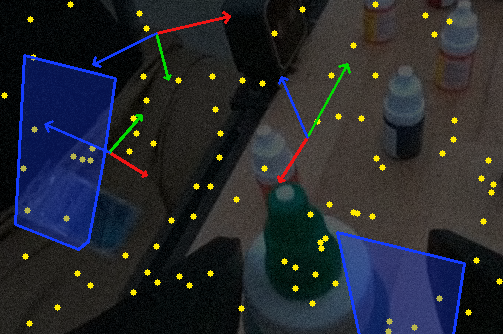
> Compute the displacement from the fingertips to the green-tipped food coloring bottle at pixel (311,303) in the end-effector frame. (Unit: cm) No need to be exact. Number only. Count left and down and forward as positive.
1, 0, -2
